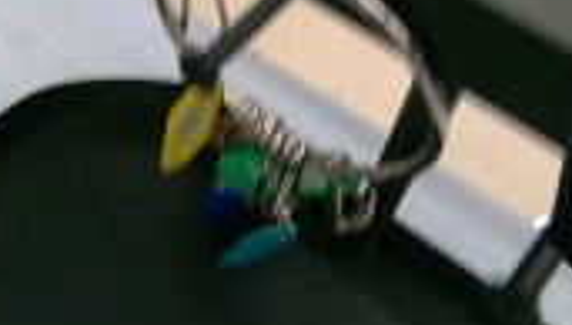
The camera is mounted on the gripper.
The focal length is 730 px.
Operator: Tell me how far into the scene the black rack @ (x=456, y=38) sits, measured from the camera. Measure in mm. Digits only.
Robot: 149
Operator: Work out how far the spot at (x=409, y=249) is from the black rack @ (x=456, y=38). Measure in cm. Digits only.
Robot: 16.8
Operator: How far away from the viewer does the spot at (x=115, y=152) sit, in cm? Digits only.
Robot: 33.2
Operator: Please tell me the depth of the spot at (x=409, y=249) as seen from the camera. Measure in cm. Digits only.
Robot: 30.7
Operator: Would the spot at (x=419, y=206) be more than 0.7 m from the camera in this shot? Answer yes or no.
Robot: No.
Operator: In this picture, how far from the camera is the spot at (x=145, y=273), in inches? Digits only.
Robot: 12.2
